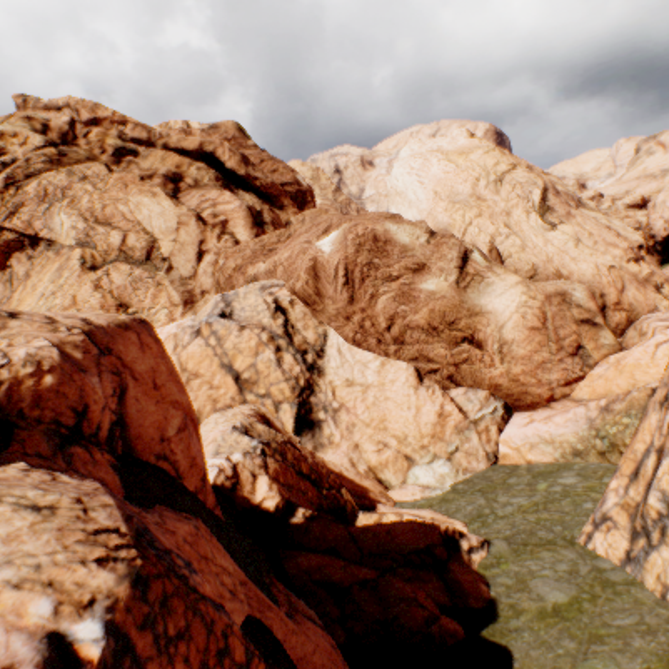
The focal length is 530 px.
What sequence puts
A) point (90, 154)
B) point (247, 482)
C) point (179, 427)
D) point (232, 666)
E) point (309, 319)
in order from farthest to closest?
1. point (90, 154)
2. point (309, 319)
3. point (247, 482)
4. point (179, 427)
5. point (232, 666)

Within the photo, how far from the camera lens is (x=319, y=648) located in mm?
9388

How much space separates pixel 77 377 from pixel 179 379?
3.96 m

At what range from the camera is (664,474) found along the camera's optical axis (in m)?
13.4

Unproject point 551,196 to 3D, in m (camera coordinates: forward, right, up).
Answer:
(35.48, 14.95, 9.55)

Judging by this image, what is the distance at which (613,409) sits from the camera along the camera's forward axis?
22833 mm

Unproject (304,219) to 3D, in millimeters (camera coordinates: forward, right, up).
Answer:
(39425, -2126, 8553)

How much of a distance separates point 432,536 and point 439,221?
25732 millimetres

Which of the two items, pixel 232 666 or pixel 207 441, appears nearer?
pixel 232 666

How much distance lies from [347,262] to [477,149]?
16.2 metres

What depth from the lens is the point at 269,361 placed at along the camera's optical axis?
2851 centimetres

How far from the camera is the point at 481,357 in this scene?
28.7m

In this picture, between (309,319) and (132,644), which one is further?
(309,319)

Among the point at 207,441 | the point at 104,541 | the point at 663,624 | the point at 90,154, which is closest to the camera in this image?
the point at 104,541

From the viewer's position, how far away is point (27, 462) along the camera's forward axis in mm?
5890

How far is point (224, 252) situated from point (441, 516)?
27.1 metres

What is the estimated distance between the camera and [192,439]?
11428mm

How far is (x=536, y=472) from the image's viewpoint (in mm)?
24022

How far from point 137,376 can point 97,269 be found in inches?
1127

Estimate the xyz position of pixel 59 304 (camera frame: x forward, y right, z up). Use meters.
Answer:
(34.38, -16.98, 1.93)

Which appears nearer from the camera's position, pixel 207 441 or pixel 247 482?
pixel 247 482

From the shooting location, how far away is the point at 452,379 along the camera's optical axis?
2921 cm

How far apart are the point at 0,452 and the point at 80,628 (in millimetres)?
3962
